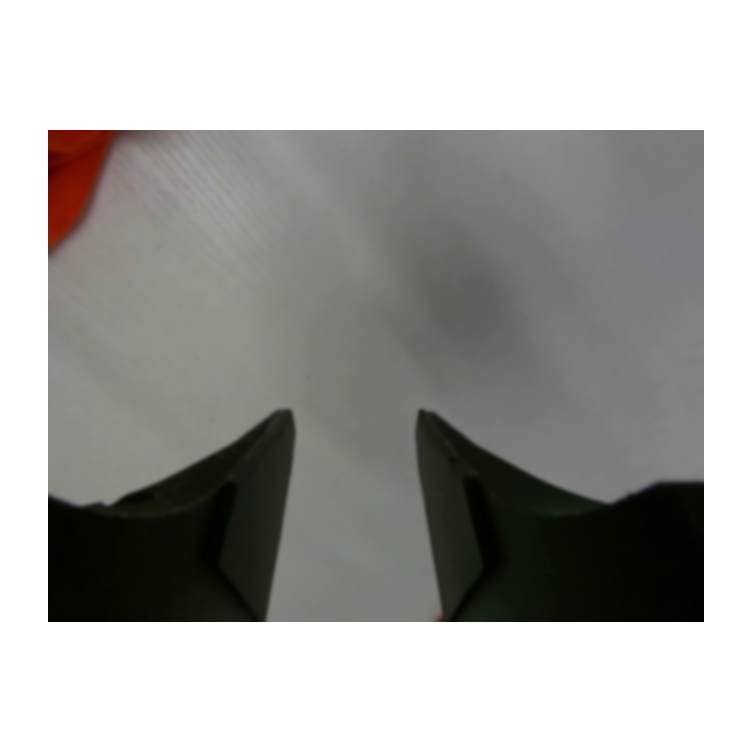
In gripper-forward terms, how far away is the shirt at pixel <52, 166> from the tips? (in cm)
Looks like 9.9 cm.
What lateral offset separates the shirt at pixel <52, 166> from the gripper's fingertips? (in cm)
13.0 cm to the left, approximately.
